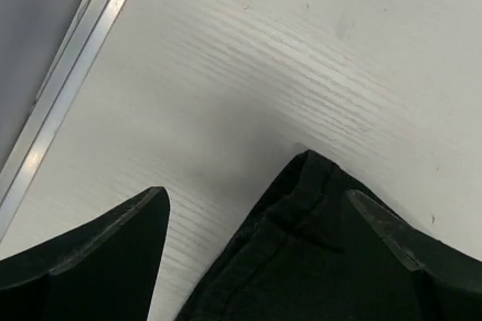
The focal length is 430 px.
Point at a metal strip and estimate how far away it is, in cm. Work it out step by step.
Location: (72, 65)
Edges: (53, 68), (80, 82)
Size in the image = sqrt((80 - 53)**2 + (82 - 68)**2) = 30 px
True size ~ 1.4 cm
Depth = focal length * true size / size in the image = 430 * 1.4 / 30 = 20.1 cm
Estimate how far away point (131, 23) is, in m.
0.212
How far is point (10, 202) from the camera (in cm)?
21.9
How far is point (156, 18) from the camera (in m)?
0.212
